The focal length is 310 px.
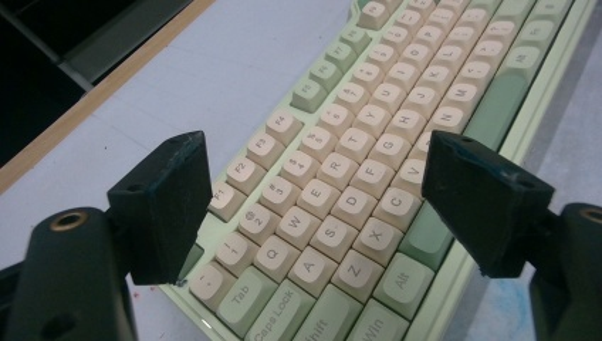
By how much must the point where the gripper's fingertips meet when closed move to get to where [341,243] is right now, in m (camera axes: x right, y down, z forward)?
(0.014, 0.038, 0.035)

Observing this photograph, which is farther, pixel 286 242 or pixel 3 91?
pixel 3 91

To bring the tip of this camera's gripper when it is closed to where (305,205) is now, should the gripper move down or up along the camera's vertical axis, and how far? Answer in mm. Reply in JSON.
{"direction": "down", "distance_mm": 22}

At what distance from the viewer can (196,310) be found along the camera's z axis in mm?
149

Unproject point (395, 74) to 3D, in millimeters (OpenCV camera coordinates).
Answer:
(57, -59, 188)

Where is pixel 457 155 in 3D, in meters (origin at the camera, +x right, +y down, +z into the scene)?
(0.046, -0.005, 0.090)

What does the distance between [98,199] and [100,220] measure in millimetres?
229

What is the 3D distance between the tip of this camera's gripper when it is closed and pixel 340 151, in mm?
67

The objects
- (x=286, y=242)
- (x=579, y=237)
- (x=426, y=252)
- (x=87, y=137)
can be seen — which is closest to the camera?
(x=579, y=237)

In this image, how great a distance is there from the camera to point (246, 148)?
0.612 ft

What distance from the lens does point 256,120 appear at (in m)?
0.25

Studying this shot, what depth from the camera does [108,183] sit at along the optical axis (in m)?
0.27

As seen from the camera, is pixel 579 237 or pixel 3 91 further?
pixel 3 91

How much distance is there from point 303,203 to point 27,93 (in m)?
1.67

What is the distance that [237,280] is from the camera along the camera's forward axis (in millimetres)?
145

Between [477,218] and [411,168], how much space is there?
0.07m

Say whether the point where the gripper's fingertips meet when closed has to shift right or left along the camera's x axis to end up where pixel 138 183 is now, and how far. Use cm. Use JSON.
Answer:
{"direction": "left", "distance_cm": 4.4}

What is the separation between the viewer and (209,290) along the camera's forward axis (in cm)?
14.5

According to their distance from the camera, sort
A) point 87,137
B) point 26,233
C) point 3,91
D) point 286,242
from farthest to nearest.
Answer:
point 3,91 → point 87,137 → point 26,233 → point 286,242

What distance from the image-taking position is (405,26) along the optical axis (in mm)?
208

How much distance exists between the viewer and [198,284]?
0.15m

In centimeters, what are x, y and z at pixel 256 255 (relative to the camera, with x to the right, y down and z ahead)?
(-2.2, 4.1, 15.1)

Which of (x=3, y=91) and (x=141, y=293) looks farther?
(x=3, y=91)

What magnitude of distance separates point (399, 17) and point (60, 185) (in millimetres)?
326

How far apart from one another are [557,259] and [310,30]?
0.29m

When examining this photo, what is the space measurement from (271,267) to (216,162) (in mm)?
121

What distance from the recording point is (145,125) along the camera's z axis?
299 millimetres
